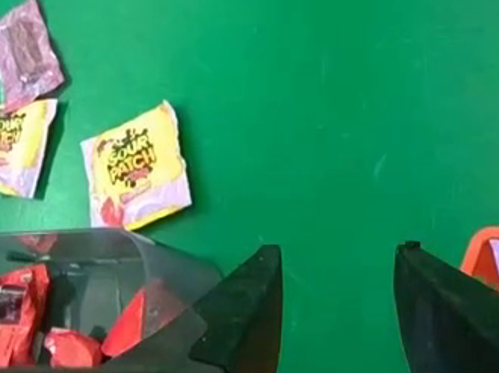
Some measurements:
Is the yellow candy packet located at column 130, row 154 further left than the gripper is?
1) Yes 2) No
1
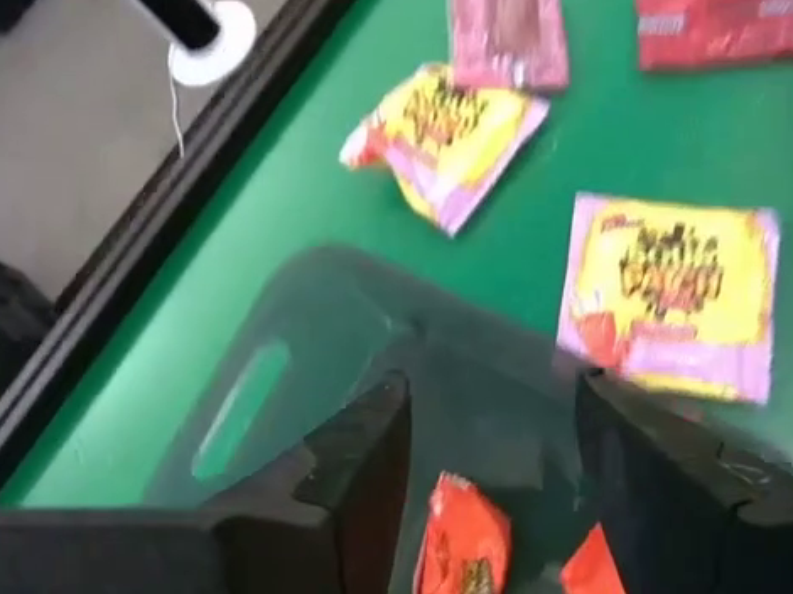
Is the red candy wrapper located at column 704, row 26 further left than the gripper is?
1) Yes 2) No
2
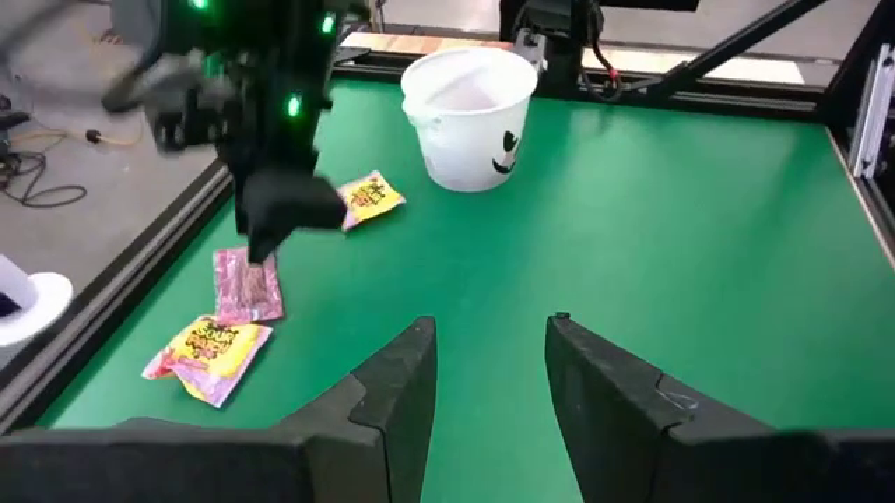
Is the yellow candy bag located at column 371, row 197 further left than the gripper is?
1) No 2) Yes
2
